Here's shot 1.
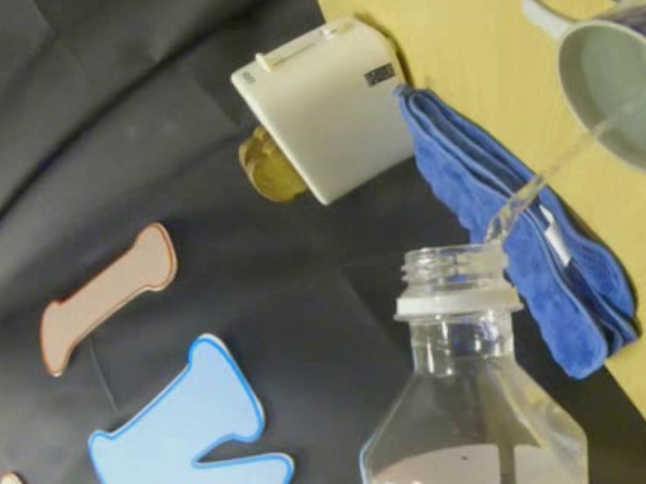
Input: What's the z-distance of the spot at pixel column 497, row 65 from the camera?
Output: about 337 mm
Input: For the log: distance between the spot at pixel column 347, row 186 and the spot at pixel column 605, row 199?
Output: about 355 mm
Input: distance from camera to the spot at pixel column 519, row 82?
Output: about 323 mm
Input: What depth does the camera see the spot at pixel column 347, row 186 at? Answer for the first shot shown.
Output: about 609 mm
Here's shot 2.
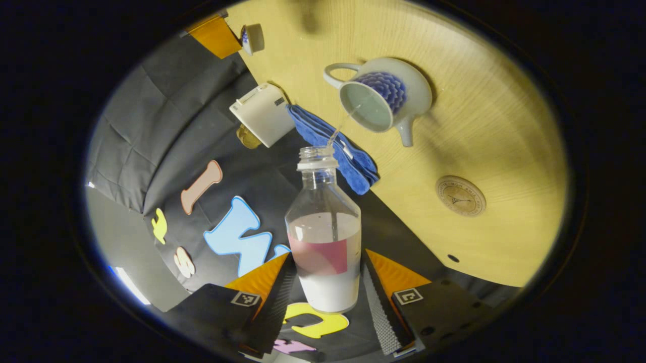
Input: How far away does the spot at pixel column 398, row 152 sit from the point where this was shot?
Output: about 260 mm
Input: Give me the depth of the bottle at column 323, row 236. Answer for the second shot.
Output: about 101 mm
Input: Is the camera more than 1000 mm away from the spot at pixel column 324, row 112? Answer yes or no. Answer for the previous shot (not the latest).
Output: no
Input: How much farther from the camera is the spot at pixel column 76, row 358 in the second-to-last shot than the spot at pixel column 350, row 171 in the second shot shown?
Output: 240 mm
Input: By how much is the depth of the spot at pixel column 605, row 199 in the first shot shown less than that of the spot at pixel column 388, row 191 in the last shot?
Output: 141 mm
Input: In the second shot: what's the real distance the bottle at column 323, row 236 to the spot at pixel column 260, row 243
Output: about 507 mm
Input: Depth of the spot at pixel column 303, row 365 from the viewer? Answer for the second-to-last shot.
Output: about 553 mm
